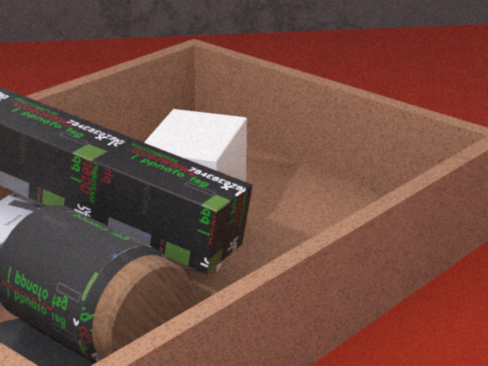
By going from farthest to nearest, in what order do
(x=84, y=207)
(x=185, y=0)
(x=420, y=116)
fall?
(x=185, y=0) > (x=420, y=116) > (x=84, y=207)

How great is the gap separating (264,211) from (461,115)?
26.4 cm

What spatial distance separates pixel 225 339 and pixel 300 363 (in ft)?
0.26

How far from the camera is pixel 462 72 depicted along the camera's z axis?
3.542ft

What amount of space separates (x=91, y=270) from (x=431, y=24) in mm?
717

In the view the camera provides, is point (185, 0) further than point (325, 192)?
Yes

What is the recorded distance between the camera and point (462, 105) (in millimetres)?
1000

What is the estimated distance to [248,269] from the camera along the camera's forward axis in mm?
728

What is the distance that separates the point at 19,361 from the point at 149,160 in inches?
7.36

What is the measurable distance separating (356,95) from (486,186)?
12.7 cm

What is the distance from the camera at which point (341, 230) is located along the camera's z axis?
627 mm

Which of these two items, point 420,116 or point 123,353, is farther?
point 420,116

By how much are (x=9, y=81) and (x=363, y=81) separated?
33.7 cm

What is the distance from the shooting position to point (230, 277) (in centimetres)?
71.9

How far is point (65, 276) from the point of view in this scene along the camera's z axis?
1.956 ft

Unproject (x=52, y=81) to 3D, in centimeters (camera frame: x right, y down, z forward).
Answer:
(-18.1, -9.7, 104.5)

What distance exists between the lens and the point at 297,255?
60.0cm

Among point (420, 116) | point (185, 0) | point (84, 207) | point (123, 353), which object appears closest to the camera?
point (123, 353)

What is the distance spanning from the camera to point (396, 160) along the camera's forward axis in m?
0.81

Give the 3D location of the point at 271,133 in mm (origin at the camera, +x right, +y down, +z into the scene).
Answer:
(22, -40, 887)

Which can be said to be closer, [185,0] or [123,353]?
[123,353]

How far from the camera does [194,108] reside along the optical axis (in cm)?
93.7

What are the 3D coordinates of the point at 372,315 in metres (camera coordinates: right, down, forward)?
(0.079, 0.081, 0.676)
